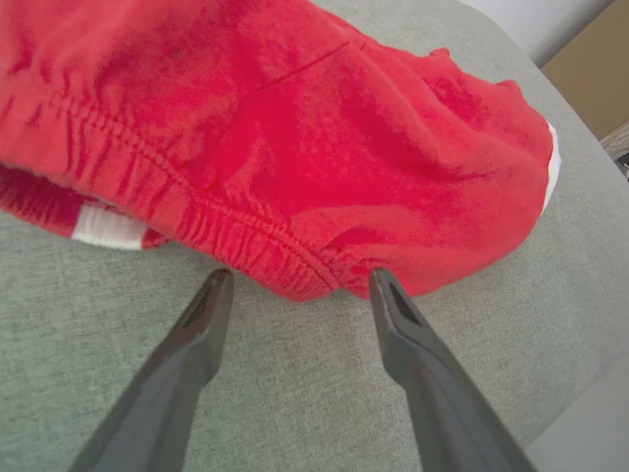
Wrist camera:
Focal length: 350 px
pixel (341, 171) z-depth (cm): 14.6
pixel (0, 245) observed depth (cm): 10.6
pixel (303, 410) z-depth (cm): 13.7
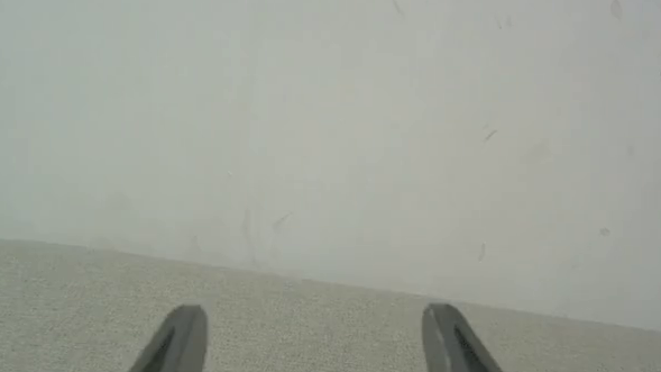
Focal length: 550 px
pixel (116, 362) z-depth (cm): 31.8
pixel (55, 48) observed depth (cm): 55.9
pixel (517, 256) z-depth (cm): 61.8
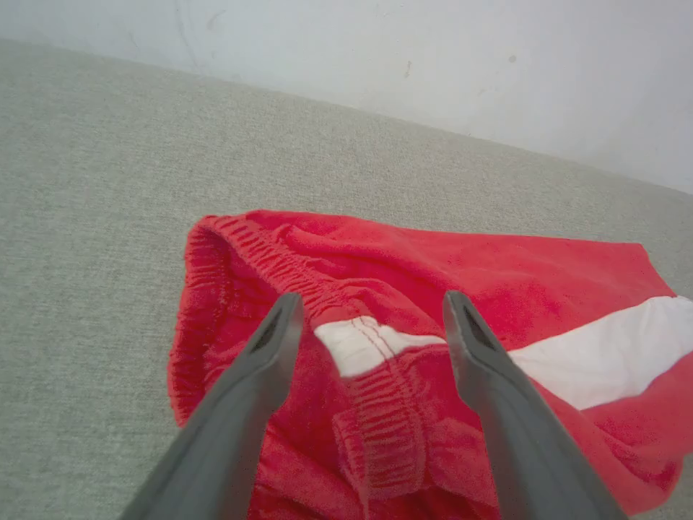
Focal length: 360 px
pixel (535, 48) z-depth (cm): 40.9
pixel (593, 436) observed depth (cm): 11.5
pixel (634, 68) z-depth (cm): 42.0
